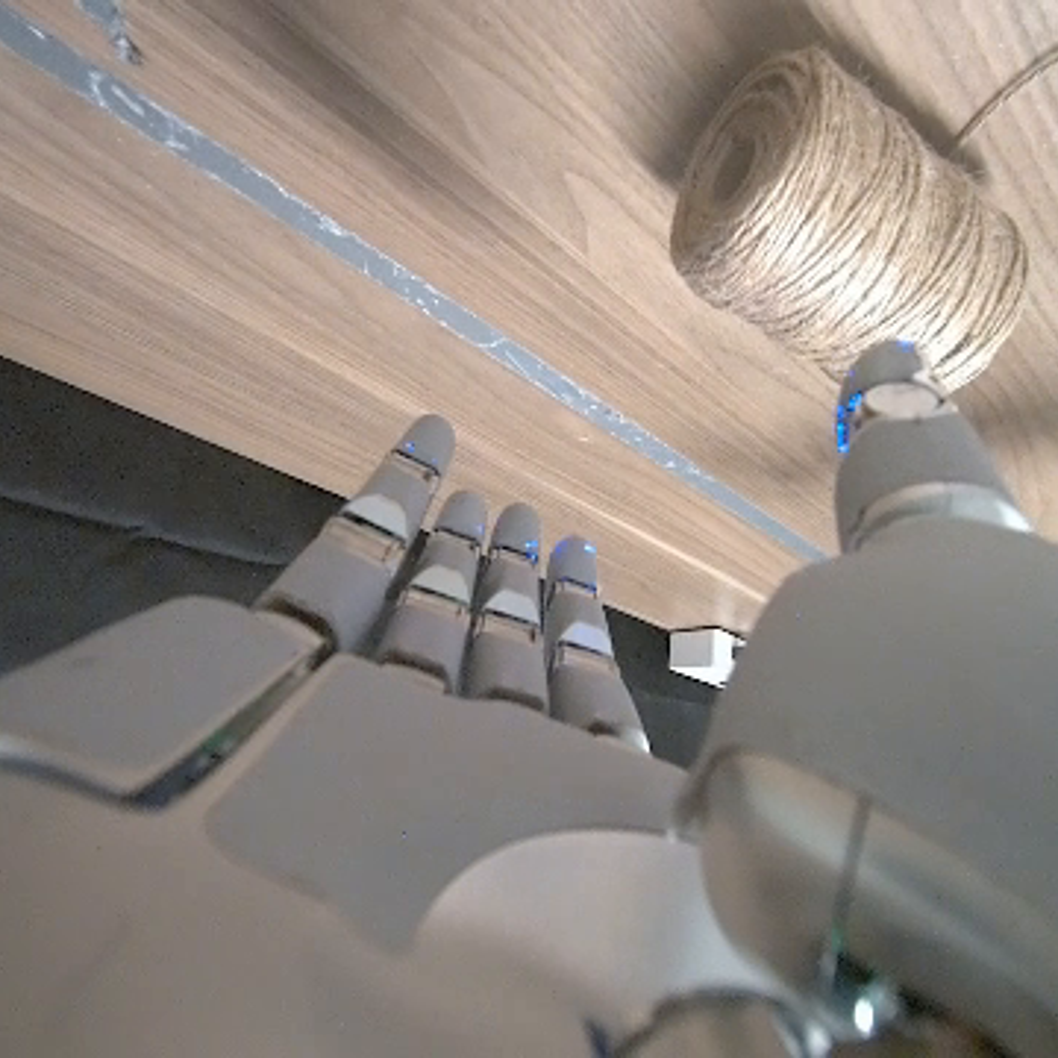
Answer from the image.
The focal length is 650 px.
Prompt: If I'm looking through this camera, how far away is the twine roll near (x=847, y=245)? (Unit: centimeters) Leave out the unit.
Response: 18

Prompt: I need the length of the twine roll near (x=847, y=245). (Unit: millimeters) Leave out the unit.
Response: 115

